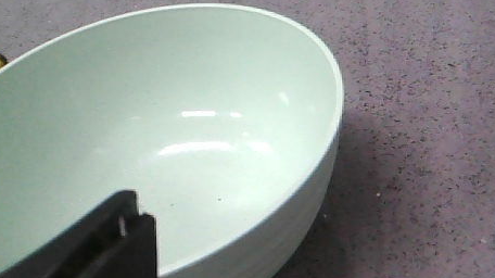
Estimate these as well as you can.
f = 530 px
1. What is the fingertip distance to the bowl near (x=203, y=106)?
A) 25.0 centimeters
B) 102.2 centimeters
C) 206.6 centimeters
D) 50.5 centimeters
A) 25.0 centimeters
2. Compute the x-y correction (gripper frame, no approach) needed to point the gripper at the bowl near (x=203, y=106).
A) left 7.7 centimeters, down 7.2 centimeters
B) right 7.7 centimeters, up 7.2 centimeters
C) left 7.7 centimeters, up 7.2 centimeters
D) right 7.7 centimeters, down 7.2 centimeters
A) left 7.7 centimeters, down 7.2 centimeters
